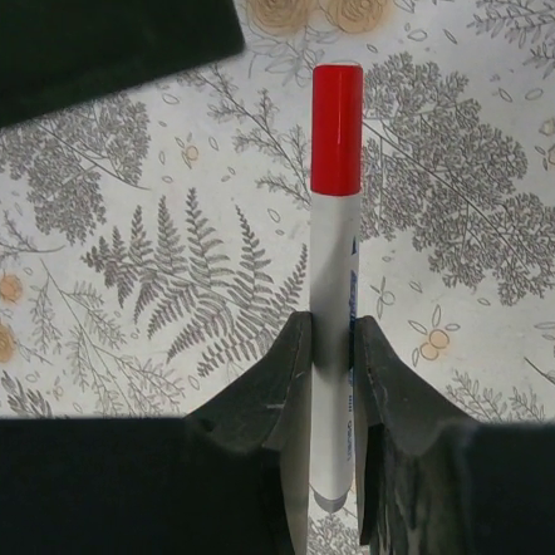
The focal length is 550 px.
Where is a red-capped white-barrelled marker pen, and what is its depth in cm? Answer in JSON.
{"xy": [338, 78], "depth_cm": 12.4}
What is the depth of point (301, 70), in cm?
27.0
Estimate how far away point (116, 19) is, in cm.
6.8
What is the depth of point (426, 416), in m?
0.079
